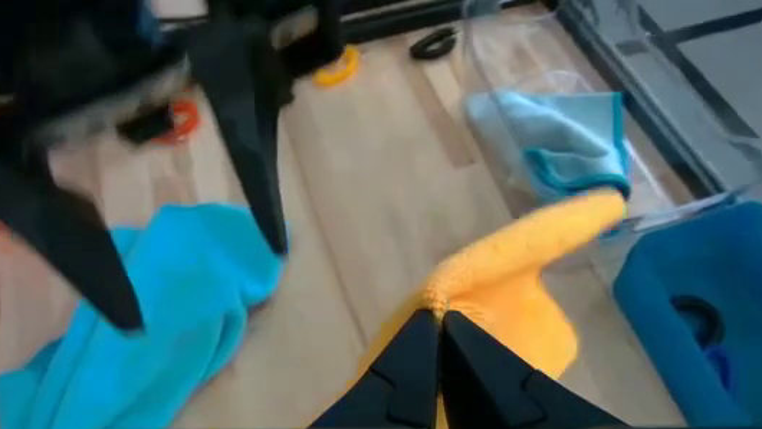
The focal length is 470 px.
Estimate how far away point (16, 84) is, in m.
0.156
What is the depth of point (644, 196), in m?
0.447
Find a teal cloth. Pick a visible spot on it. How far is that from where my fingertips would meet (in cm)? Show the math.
Where the fingertips would meet: pixel (447, 335), depth ≈ 10.9 cm
Teal cloth: pixel (108, 382), depth ≈ 31.6 cm
Ahead = object depth − fingertip depth = 31.6 − 10.9 = 20.7 cm
Right of the fingertips ≈ -21.1 cm
Down from the fingertips ≈ 6.8 cm
Straight-line distance = √(ahead² + right² + down²) = √(20.7² + (-21.1)² + 6.8²) = 30.3 cm
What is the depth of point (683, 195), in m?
0.448
